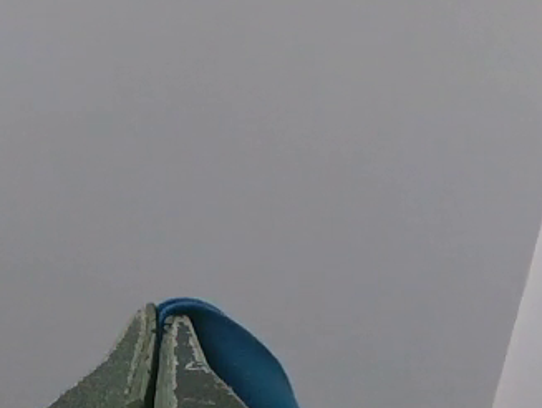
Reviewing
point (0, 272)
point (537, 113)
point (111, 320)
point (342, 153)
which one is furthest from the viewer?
point (537, 113)

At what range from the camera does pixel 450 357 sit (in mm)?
995

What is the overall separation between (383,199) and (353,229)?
0.190ft

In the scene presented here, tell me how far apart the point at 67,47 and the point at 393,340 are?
592 millimetres

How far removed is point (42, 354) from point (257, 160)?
0.339 meters

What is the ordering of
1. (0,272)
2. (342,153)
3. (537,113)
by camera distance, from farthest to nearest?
(537,113) > (342,153) > (0,272)

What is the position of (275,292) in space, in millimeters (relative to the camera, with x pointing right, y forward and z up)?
(5, 831, -114)

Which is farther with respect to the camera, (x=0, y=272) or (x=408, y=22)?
(x=408, y=22)

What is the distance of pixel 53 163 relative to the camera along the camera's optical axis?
0.675 metres

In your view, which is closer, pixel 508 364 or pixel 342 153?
pixel 342 153

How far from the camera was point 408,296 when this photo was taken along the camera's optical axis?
0.936m

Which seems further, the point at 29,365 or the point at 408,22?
the point at 408,22

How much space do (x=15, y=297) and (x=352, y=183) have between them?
0.443 metres

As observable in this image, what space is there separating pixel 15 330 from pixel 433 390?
625mm

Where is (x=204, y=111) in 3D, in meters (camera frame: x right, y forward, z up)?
(-0.077, 0.750, 0.105)

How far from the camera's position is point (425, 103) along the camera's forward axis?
35.34 inches

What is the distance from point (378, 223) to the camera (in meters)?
0.892

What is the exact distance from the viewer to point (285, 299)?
0.840 m

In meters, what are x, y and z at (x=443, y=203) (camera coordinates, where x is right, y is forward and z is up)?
(0.237, 0.940, -0.001)

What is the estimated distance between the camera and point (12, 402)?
0.686 metres

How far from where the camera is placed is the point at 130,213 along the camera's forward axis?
0.723m

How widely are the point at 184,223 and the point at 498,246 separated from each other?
19.77 inches

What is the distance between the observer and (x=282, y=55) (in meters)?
0.787
